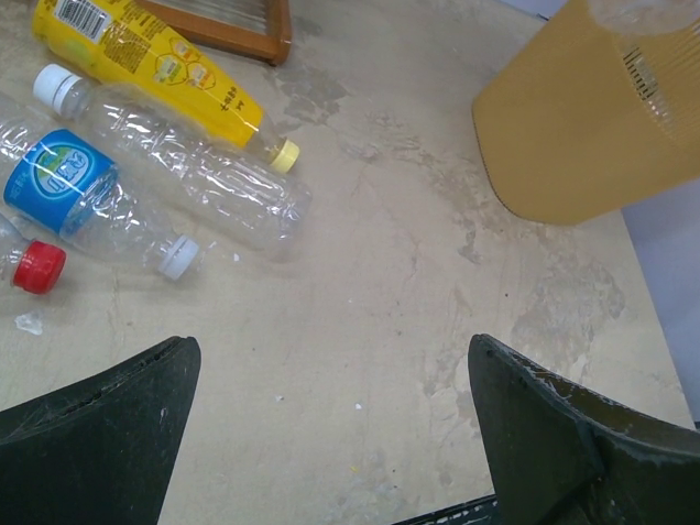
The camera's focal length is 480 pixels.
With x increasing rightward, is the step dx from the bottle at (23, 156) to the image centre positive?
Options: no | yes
yes
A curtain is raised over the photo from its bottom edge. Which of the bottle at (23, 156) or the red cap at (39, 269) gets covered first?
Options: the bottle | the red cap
the red cap
